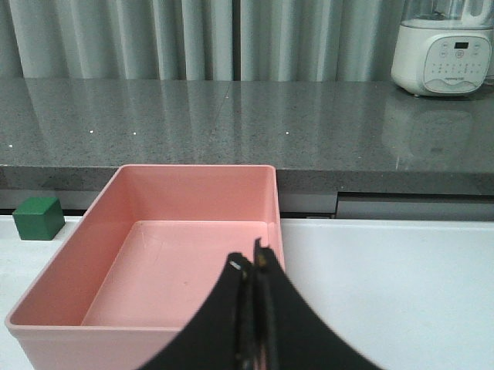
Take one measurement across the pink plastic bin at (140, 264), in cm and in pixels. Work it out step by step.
Physical size: about 37.9 cm
Edge pixels: (21, 343), (270, 167)
Apparent size = sqrt((270 - 21)^2 + (343 - 167)^2) = 305 px
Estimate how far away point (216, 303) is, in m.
0.083
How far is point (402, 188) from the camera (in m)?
0.609
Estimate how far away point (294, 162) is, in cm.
62.7
